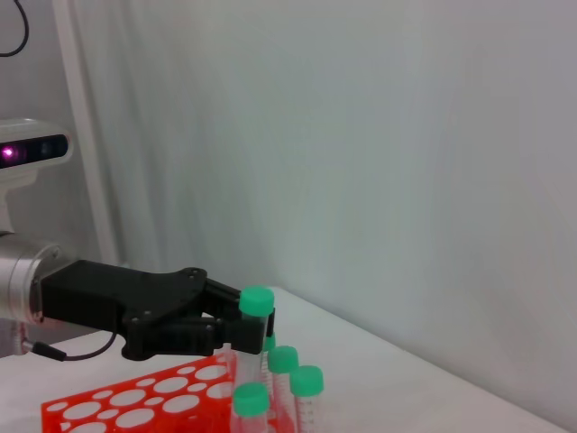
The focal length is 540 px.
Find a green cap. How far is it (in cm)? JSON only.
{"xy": [251, 401], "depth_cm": 30.6}
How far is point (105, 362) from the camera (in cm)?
62.7
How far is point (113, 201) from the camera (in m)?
1.60
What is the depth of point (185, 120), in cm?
102.6
